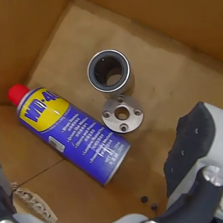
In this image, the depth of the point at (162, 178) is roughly 28.4 cm.
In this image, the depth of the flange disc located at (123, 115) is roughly 27.9 cm.
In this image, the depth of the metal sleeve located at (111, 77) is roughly 29.0 cm.
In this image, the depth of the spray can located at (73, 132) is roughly 24.4 cm.
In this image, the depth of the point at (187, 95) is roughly 27.6 cm.
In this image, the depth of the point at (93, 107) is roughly 30.3 cm.
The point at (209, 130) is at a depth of 8.3 cm.
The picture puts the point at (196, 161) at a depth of 8.0 cm.
